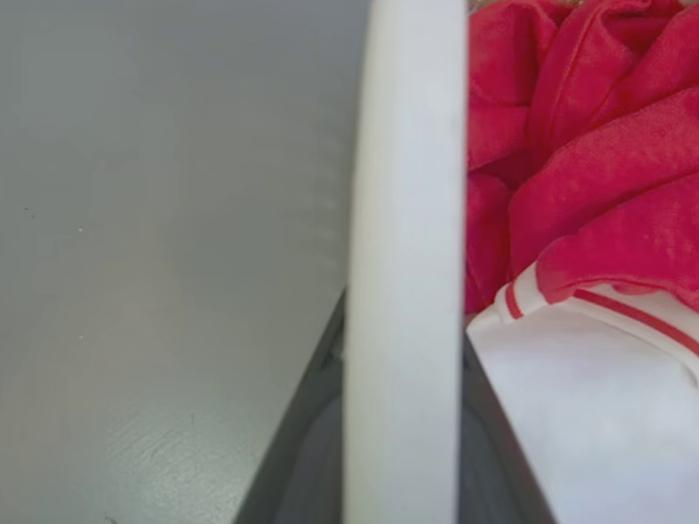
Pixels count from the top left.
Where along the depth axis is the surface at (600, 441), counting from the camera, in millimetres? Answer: 152mm
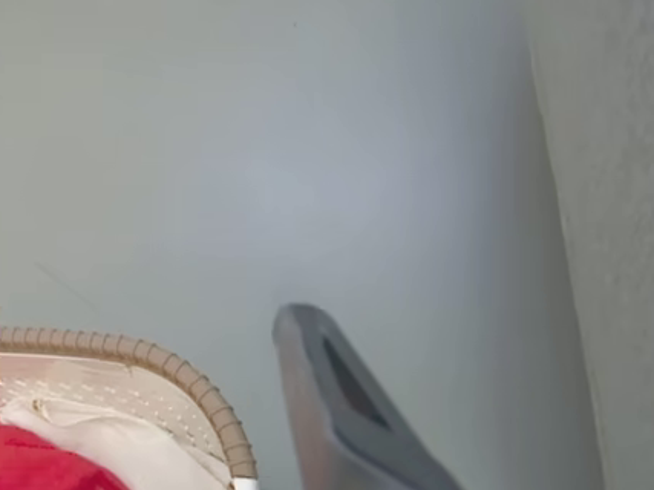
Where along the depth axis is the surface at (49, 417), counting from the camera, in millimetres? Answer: 344mm
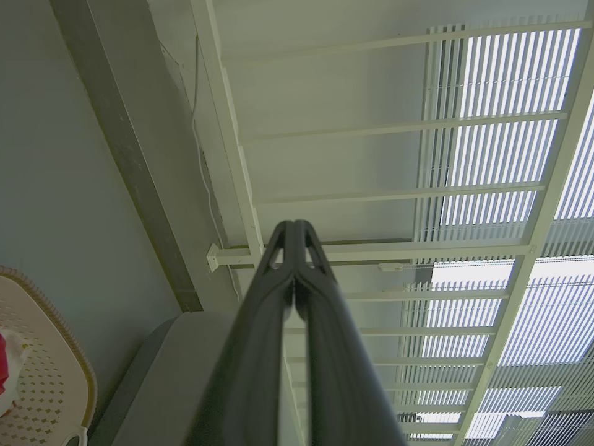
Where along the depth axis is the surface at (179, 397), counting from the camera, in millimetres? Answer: 542mm
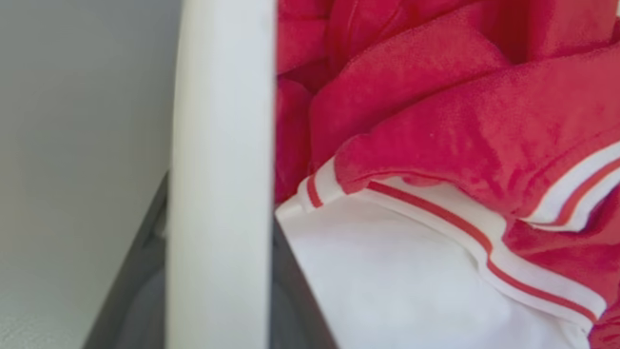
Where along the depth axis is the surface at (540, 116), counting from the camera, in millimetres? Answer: 148mm
